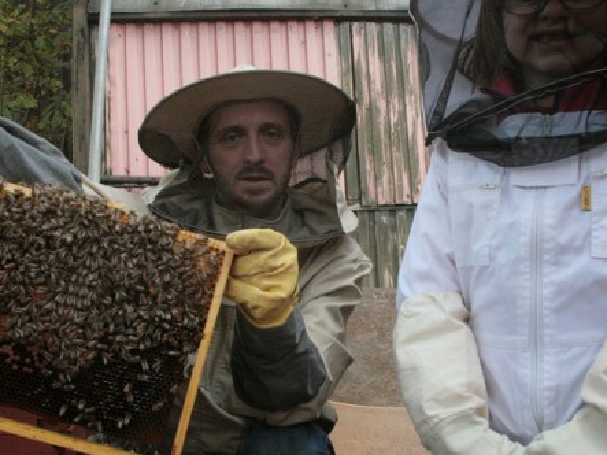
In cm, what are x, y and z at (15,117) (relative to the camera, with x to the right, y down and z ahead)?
(-268, -103, 757)

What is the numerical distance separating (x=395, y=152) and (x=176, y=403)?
581 cm

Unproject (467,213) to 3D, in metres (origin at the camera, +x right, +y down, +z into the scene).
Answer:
(0.44, -0.04, 2.23)

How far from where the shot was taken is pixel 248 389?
2.38m

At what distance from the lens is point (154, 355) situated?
2040mm

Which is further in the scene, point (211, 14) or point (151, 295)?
point (211, 14)

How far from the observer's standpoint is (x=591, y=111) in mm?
2123

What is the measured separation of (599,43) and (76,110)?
6.06 meters

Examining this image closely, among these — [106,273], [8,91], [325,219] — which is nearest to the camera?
[106,273]

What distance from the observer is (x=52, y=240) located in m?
1.99

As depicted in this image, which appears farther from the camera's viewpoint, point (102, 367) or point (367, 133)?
point (367, 133)

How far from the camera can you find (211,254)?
2063 mm

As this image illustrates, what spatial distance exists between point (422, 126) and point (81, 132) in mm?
3275

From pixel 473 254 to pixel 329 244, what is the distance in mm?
712

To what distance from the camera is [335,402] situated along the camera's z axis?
180 inches

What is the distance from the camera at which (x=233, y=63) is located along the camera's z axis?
7.79 m

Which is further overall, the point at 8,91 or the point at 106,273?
the point at 8,91

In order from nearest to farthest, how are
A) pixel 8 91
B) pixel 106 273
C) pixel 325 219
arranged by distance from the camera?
pixel 106 273 < pixel 325 219 < pixel 8 91

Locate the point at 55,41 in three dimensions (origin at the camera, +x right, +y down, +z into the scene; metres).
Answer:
(-2.31, -1.73, 7.59)

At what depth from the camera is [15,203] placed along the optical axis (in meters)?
1.99

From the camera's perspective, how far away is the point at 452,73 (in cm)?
239

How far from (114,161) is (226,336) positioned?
5282 millimetres

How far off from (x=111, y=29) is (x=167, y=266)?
20.2 feet
